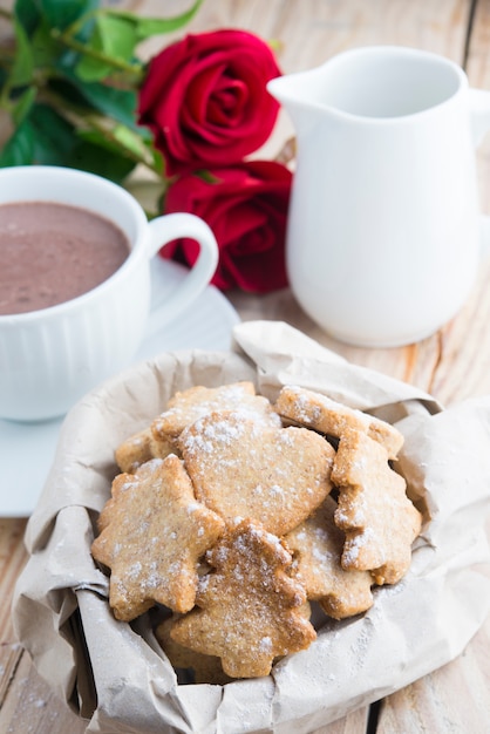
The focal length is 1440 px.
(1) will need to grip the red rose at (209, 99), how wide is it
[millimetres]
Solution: It measures about 67 millimetres.
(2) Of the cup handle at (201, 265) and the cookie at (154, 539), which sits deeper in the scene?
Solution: The farther one is the cup handle.
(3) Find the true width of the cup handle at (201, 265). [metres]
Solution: My estimate is 0.029 metres.
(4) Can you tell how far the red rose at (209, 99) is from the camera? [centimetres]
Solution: Its depth is about 64.0 centimetres.
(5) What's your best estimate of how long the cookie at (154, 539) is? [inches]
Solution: It's 2.1 inches long.
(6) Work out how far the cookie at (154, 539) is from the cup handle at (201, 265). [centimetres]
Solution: roughly 16.9 centimetres
